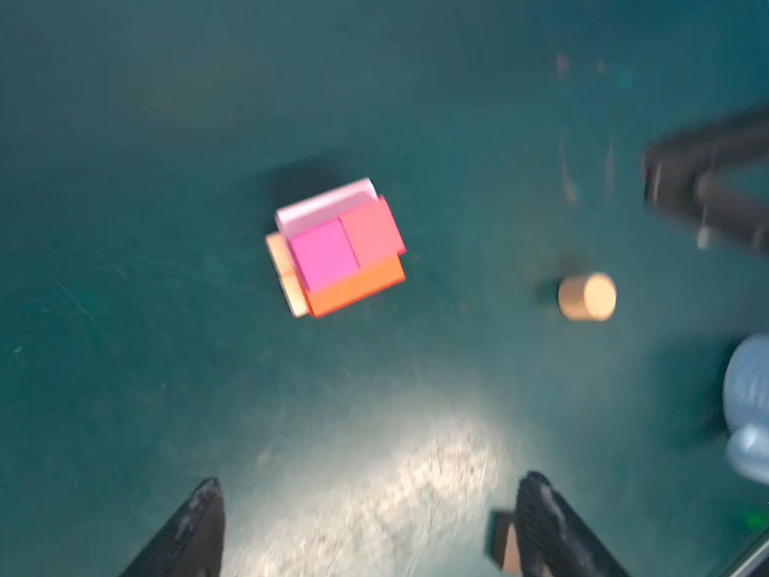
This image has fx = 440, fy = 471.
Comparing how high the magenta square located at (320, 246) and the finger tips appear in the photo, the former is higher.
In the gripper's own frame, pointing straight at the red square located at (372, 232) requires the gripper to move down.
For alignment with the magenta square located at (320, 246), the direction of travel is left.
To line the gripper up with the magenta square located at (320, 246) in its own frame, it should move 0.025 metres left and 0.024 metres down.
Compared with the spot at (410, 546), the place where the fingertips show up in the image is higher.
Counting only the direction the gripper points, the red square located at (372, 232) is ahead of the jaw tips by 0.160 metres.
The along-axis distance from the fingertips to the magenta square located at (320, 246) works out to 0.151 metres.
